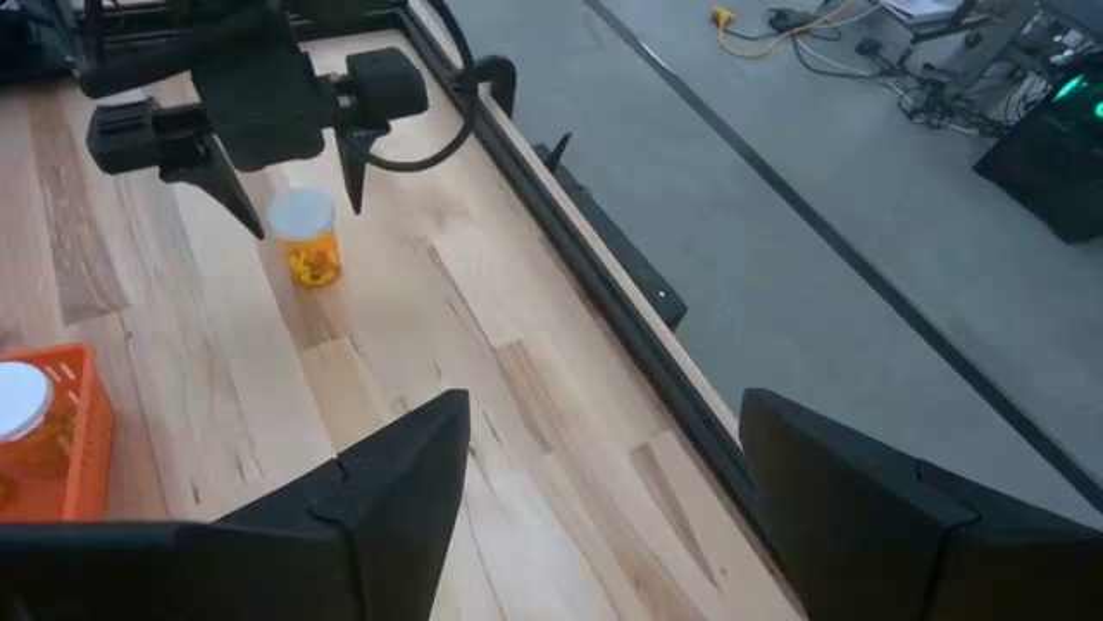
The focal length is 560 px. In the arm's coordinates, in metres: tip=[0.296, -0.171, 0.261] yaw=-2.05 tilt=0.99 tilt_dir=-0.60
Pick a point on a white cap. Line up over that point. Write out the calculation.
White cap: pixel (24, 382)
Going straight down, the gripper lands at: (483, 608)
Offset right in the picture ≈ -0.256 m
Offset up in the picture ≈ 0.091 m
Picture right, in the arm's axes = (cos(yaw), sin(yaw)) = (cos(-2.05), sin(-2.05)) = (-0.461, -0.887)
Picture up, in the arm's axes = (-sin(yaw), cos(yaw)) = (0.887, -0.461)
Move = offset right · picture right + offset up · picture up = -0.256 · (-0.461, -0.887) + 0.091 · (0.887, -0.461) = (0.199, 0.185) m
Target = tip + move = (0.296, -0.171) + (0.199, 0.185) = (0.495, 0.014) m
Length of the move = √(0.199² + 0.185²) = 0.272 m
Lined up before moving (within 0.02 m)? 0.272 ≥ 0.02, so no
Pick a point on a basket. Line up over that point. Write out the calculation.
Basket: pixel (78, 490)
Going straight down, the gripper lands at: (483, 608)
Offset right in the picture ≈ -0.215 m
Offset up in the picture ≈ 0.040 m
Picture right, in the arm's axes = (cos(yaw), sin(yaw)) = (cos(-2.05), sin(-2.05)) = (-0.461, -0.887)
Picture up, in the arm's axes = (-sin(yaw), cos(yaw)) = (0.887, -0.461)
Move = offset right · picture right + offset up · picture up = -0.215 · (-0.461, -0.887) + 0.040 · (0.887, -0.461) = (0.135, 0.172) m
Target = tip + move = (0.296, -0.171) + (0.135, 0.172) = (0.431, 0.001) m
Length of the move = √(0.135² + 0.172²) = 0.219 m
Lined up before moving (within 0.02 m)? 0.219 ≥ 0.02, so no
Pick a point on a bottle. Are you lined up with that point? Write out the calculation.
Bottle: pixel (37, 423)
Going straight down, the gripper lands at: (483, 608)
Offset right in the picture ≈ -0.244 m
Offset up in the picture ≈ 0.071 m
Picture right, in the arm's axes = (cos(yaw), sin(yaw)) = (cos(-2.05), sin(-2.05)) = (-0.461, -0.887)
Picture up, in the arm's axes = (-sin(yaw), cos(yaw)) = (0.887, -0.461)
Move = offset right · picture right + offset up · picture up = -0.244 · (-0.461, -0.887) + 0.071 · (0.887, -0.461) = (0.175, 0.184) m
Target = tip + move = (0.296, -0.171) + (0.175, 0.184) = (0.471, 0.013) m
Length of the move = √(0.175² + 0.184²) = 0.254 m
Lined up (within 0.02 m)? 0.254 ≥ 0.02, so no
